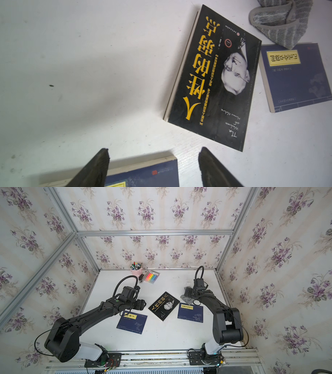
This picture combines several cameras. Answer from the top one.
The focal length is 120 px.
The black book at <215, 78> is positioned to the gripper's right.
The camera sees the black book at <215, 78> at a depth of 8.4 in.
